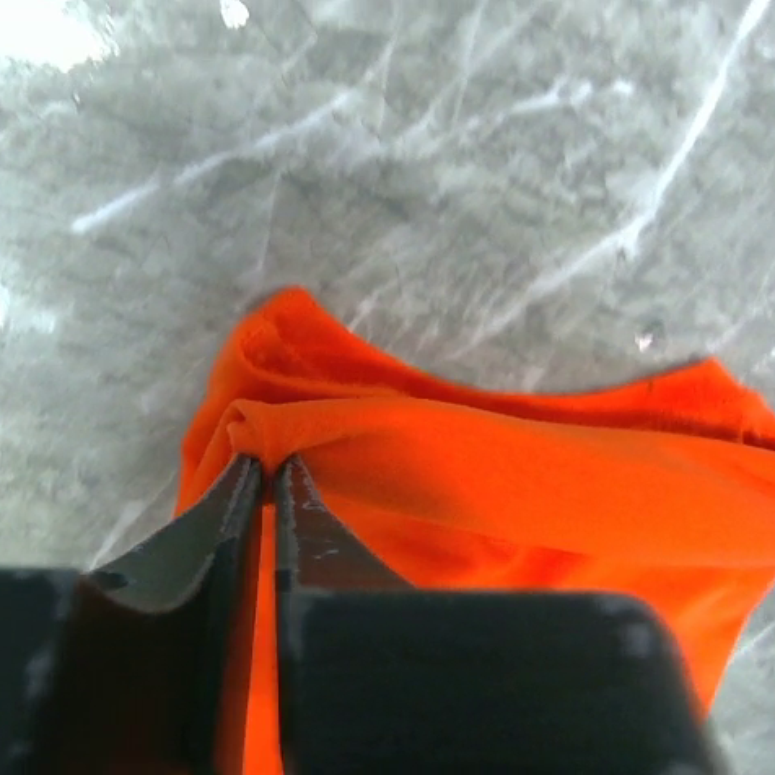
Operator: Can you tell how far the smooth orange cloth at (665, 490) is from the camera? Give it in cm.
Robot: 20.9 cm.
Operator: Is the smooth orange cloth at (665, 490) leftward or rightward of the gripper?
Robot: Right.
